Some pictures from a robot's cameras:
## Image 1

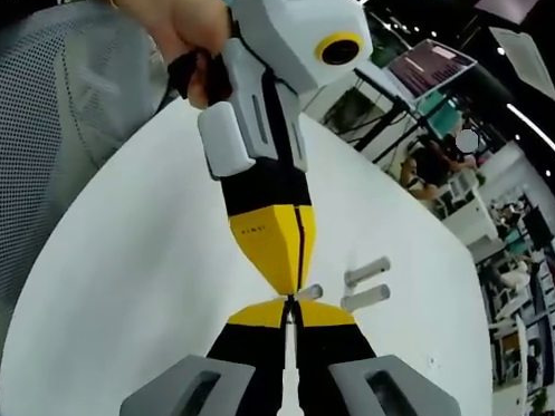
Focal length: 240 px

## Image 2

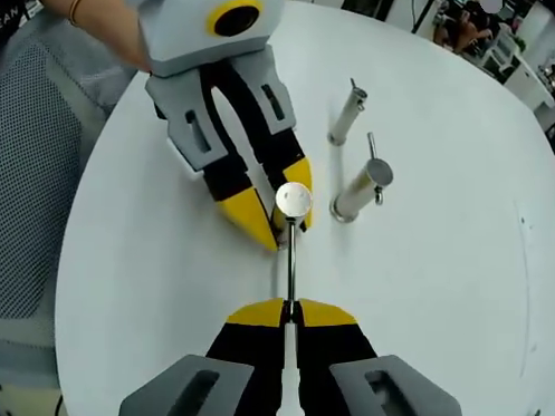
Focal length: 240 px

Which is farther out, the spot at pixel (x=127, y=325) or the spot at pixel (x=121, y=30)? The spot at pixel (x=127, y=325) is the more distant one.
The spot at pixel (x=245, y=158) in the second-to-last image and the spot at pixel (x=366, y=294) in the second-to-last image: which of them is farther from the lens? I think the spot at pixel (x=366, y=294) in the second-to-last image.
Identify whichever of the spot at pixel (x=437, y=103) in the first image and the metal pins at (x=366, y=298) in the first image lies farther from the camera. Probably the spot at pixel (x=437, y=103) in the first image.
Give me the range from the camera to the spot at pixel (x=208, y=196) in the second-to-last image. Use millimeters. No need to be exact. About 264 mm.
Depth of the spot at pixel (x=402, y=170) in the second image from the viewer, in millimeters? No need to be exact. Somewhere near 216 mm.
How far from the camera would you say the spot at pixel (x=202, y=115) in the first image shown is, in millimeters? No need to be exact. Estimated at 93 mm.
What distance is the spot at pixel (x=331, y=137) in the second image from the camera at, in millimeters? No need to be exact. About 215 mm from the camera.
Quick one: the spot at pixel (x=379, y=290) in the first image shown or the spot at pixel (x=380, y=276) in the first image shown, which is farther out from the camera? I think the spot at pixel (x=380, y=276) in the first image shown.
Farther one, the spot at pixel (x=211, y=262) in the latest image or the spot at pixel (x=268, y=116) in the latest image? It's the spot at pixel (x=211, y=262) in the latest image.
